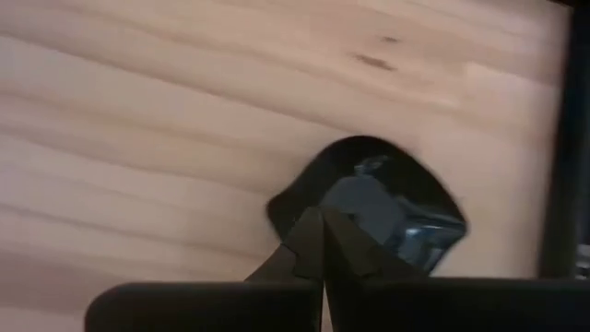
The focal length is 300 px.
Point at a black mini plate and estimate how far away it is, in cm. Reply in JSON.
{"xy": [363, 178], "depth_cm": 16.7}
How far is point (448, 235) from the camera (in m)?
0.18
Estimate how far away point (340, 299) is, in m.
0.08
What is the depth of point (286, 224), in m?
0.17
